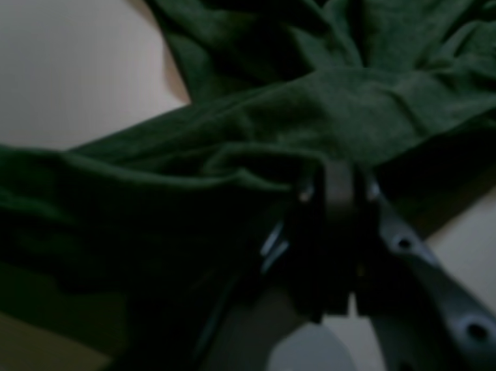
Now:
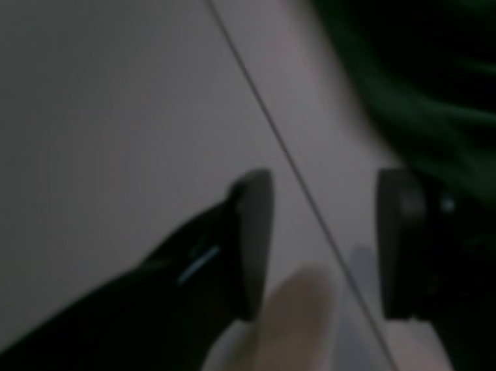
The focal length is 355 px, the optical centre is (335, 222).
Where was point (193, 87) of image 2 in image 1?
out of view
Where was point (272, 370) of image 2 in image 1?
out of view
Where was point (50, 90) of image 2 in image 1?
out of view
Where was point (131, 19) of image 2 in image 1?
out of view
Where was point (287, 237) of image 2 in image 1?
out of view
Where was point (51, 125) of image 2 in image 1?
out of view
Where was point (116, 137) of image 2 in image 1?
out of view
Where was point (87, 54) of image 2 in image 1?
out of view
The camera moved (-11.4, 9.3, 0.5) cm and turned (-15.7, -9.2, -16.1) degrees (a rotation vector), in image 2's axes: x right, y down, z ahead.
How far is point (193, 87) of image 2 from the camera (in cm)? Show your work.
Match in image 1: out of view, so can't triangulate
Depth by eye ≈ 13.9 cm
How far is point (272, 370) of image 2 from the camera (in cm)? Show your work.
Match in image 1: out of view, so can't triangulate
Depth by eye ≈ 13.8 cm
